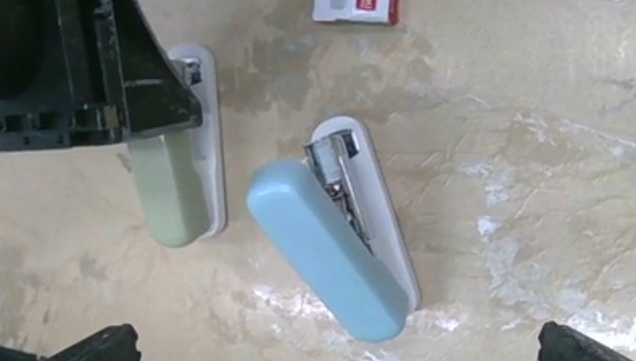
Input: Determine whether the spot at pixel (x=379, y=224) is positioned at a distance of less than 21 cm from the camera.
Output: no
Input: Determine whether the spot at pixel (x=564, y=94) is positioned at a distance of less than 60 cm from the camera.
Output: yes
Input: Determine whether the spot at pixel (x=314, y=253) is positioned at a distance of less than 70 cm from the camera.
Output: yes
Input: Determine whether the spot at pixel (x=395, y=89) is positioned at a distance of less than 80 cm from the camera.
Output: yes
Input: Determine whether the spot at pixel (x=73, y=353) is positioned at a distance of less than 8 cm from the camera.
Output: no
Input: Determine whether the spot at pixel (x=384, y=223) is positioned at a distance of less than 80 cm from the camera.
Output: yes
